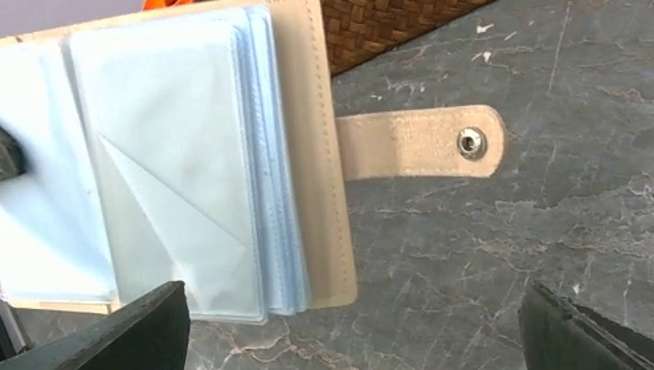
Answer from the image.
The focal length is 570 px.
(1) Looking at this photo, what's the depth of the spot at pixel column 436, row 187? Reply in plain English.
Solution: The camera is 11.9 inches from the spot at pixel column 436, row 187.
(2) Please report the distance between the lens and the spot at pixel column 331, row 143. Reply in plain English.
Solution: It's 7.3 inches away.
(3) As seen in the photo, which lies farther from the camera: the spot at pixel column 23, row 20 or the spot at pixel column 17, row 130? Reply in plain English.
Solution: I think the spot at pixel column 23, row 20.
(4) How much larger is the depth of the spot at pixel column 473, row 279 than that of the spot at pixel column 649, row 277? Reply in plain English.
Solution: 1.8 inches behind.
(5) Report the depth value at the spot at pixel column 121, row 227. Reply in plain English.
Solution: Approximately 7.9 inches.
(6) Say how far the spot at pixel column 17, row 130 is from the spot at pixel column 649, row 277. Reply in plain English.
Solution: approx 9.4 inches
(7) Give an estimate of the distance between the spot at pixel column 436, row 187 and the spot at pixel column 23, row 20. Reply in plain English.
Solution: About 24.3 inches, straight-line.
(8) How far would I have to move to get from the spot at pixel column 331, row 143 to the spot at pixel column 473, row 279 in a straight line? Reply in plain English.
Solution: It's about 4.4 inches.
